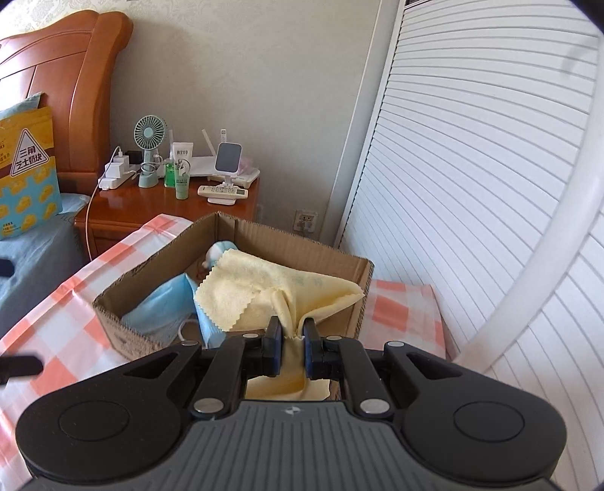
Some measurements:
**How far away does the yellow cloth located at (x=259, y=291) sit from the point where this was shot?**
160 millimetres

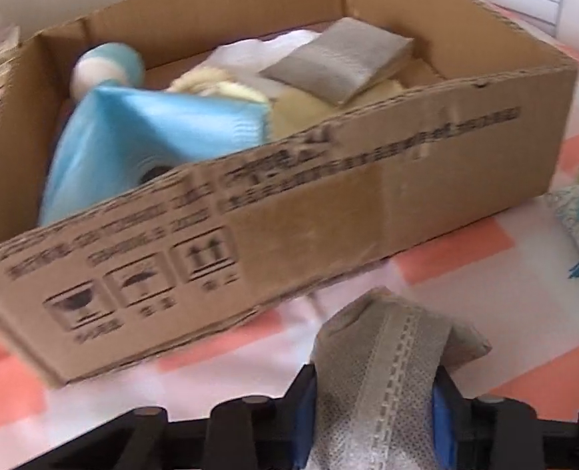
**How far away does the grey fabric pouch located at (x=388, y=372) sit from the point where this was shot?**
126 millimetres

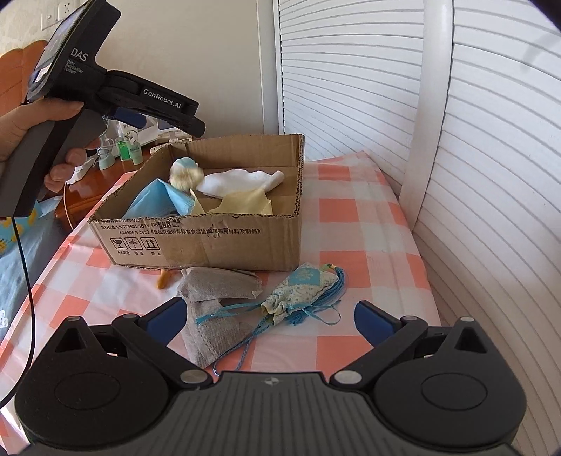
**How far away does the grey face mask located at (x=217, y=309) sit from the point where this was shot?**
221 millimetres

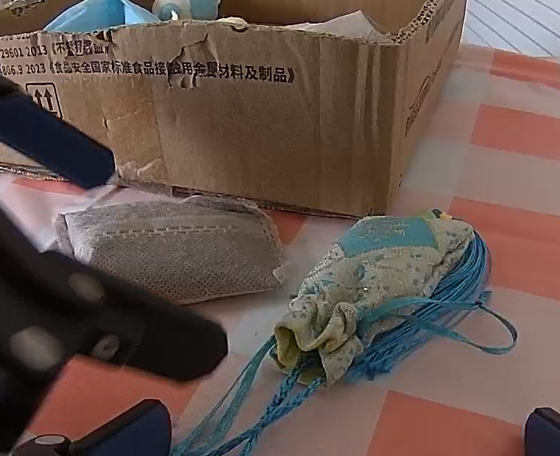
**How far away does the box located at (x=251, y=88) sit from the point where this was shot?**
197 millimetres

